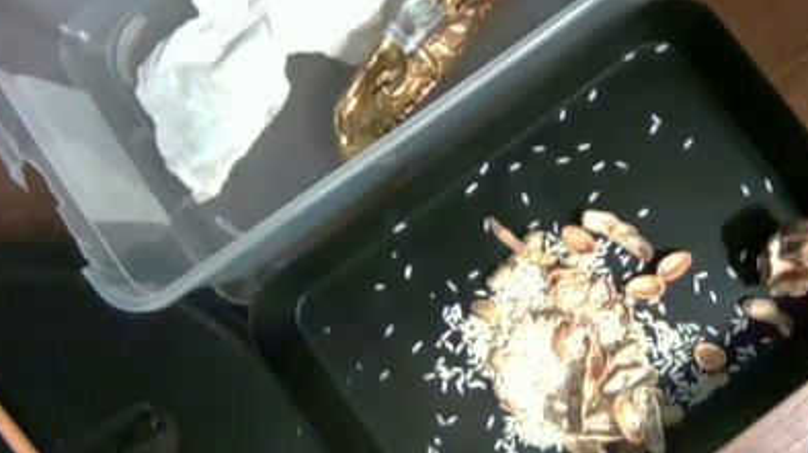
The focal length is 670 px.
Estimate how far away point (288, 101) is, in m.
0.36
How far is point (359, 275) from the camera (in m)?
0.35
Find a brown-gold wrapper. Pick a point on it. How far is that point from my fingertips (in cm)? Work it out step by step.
Where the fingertips would meet: at (486, 443), depth ≈ 9.5 cm
Brown-gold wrapper: at (437, 23), depth ≈ 33.9 cm
Forward = object depth - fingertip depth = 33.9 - 9.5 = 24.4 cm
Right of the fingertips ≈ -2.5 cm
Down from the fingertips ≈ -12.4 cm
Straight-line distance = √(forward² + right² + down²) = √(24.4² + (-2.5)² + (-12.4)²) = 27.5 cm
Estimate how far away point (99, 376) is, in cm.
34.8
